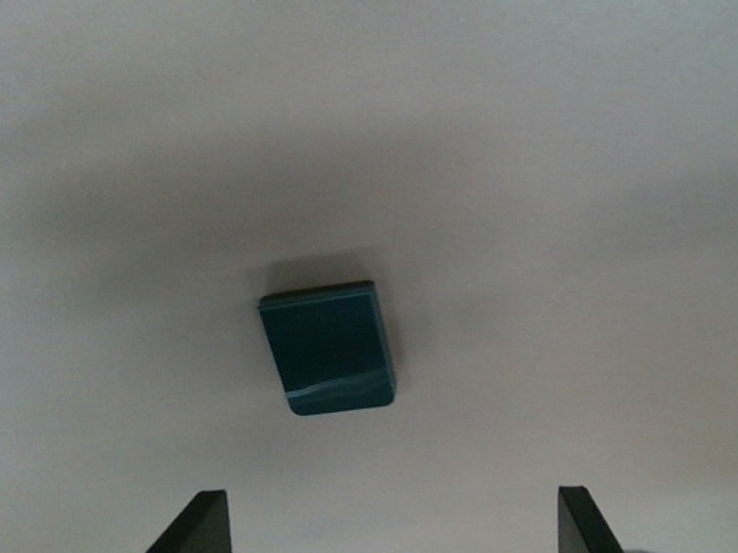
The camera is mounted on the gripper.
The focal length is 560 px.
I want to touch the phone located at (328, 350). How should I move, in my own frame? (Unit: m) left by 0.050 m / up by 0.005 m / forward by 0.183 m
